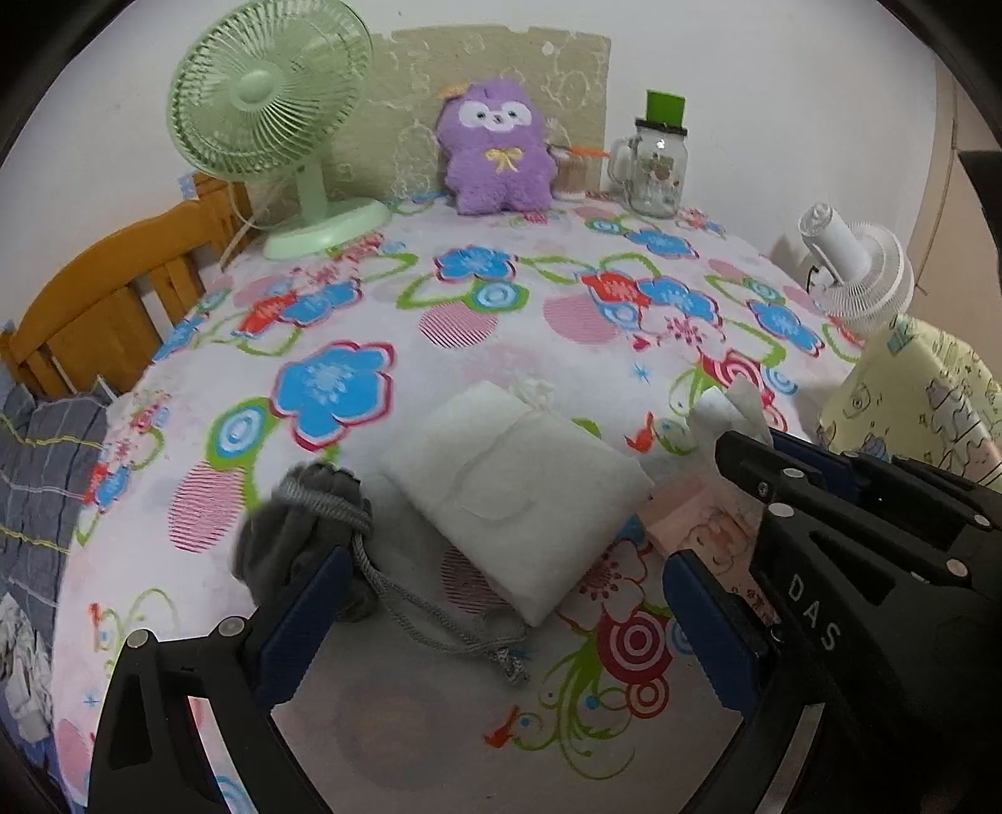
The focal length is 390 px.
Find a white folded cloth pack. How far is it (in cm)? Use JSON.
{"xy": [517, 486], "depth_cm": 13.8}
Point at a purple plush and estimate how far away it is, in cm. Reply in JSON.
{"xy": [495, 148], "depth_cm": 35.9}
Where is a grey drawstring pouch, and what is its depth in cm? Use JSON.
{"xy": [301, 539], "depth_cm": 11.6}
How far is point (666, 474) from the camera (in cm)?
17.1
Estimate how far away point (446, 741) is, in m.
0.10
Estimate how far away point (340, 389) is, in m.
0.21
